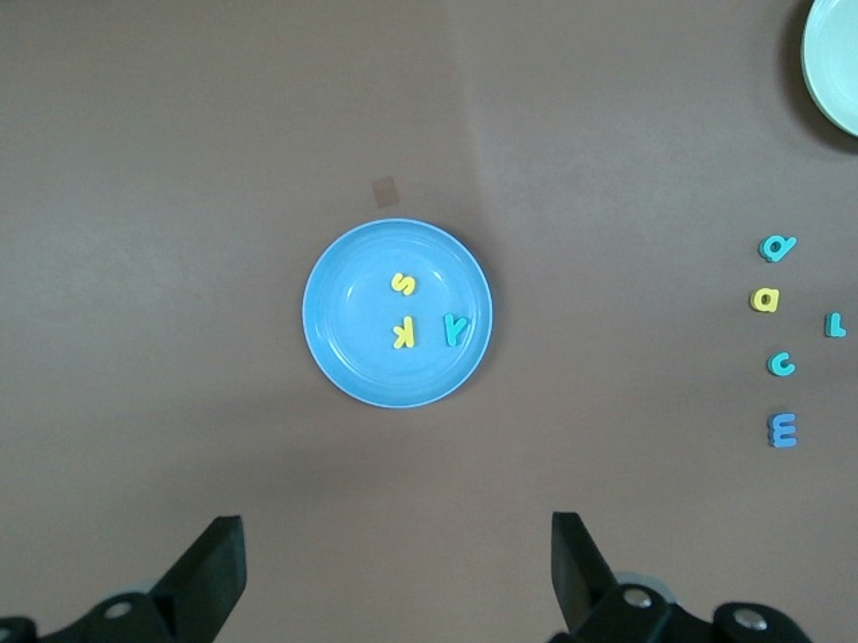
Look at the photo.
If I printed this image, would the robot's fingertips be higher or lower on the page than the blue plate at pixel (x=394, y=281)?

lower

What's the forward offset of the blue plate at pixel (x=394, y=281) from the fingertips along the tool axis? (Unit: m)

0.398

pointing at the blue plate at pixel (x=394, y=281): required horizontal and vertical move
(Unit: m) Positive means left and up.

0.031, 0.076

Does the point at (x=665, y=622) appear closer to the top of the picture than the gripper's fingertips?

no

